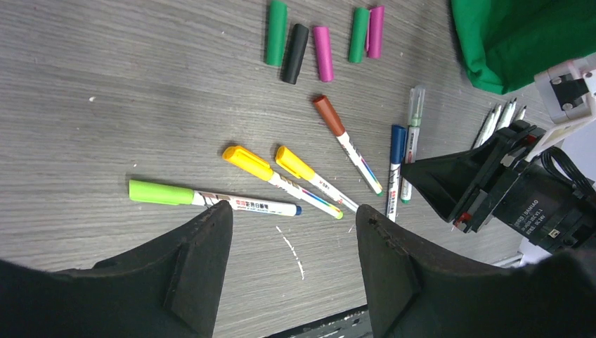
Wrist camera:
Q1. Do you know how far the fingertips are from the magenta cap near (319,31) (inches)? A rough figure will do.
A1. 6 inches

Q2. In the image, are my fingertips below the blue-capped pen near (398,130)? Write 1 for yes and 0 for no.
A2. 1

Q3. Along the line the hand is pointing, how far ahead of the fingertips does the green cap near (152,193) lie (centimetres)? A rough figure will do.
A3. 3 centimetres

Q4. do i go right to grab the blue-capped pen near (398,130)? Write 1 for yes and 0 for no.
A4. 1

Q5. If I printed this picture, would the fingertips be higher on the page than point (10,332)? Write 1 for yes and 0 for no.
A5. 1

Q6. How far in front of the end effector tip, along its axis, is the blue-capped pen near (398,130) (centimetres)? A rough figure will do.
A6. 15 centimetres

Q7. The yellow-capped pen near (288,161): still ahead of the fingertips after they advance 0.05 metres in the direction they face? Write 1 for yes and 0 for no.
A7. 1

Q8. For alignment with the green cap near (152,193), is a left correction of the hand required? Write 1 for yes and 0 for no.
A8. 1

